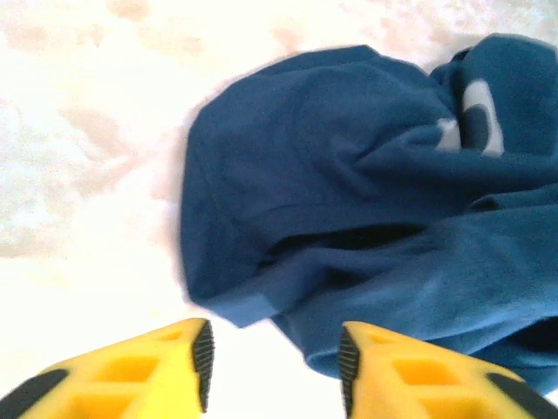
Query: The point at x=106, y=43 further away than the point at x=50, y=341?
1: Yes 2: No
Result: 1
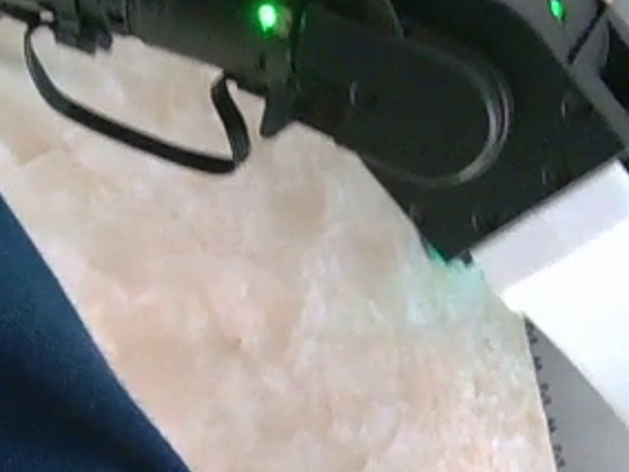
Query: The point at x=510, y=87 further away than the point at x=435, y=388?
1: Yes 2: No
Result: 2
